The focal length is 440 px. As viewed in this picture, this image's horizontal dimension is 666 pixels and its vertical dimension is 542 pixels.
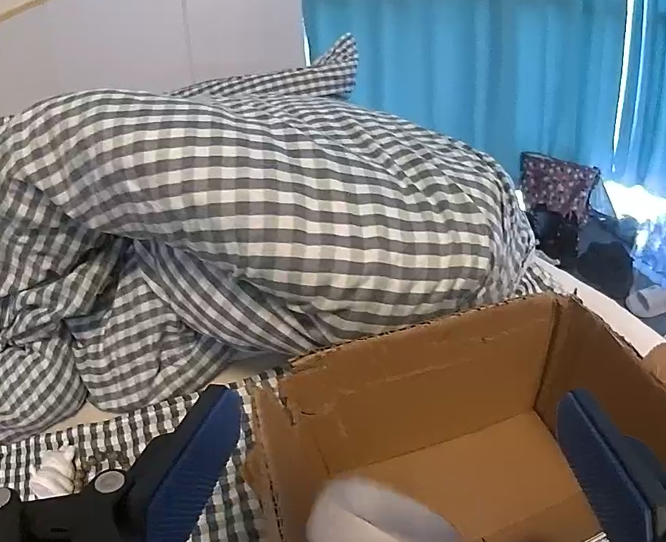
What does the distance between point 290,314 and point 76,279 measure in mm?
246

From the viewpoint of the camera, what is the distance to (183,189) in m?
0.299

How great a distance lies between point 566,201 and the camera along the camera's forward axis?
1.707m

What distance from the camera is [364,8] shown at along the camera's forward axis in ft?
4.014

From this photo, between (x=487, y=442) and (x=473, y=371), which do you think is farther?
(x=487, y=442)

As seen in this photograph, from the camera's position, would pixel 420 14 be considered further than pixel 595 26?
No

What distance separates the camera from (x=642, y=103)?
5.405 feet

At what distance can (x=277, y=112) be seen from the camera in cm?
41.1

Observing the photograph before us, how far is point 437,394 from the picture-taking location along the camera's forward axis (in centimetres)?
34.6

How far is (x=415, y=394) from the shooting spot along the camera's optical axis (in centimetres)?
34.1

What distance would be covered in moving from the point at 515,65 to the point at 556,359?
1.577 meters

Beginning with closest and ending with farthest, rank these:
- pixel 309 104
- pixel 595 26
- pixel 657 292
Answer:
pixel 309 104
pixel 657 292
pixel 595 26

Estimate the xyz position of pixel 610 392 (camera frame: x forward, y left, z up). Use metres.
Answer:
(0.272, -0.202, -0.092)

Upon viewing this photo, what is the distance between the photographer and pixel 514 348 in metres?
0.337

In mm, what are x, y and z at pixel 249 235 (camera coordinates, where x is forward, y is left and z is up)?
(298, 57, 24)

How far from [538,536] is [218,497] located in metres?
0.290

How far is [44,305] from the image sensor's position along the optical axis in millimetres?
402

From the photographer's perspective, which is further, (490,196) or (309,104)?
(309,104)

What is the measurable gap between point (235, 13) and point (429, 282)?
1.100 metres

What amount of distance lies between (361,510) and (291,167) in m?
0.234

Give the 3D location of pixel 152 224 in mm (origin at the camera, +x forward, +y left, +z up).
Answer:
(322, 141, 35)

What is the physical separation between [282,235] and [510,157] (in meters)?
1.739

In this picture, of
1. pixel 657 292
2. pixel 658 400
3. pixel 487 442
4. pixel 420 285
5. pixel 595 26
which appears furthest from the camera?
pixel 595 26
